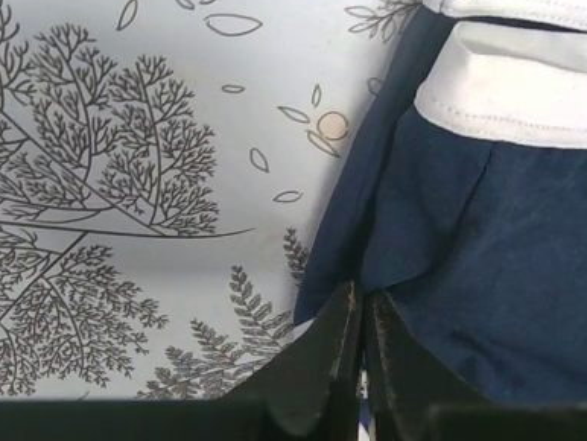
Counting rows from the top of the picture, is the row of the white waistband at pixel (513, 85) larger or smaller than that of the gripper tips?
smaller

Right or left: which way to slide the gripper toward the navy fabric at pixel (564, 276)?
right

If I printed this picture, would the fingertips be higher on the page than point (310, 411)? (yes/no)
yes

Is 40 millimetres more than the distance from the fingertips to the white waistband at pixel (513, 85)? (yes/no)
no

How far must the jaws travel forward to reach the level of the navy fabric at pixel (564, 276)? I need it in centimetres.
about 2.0 centimetres

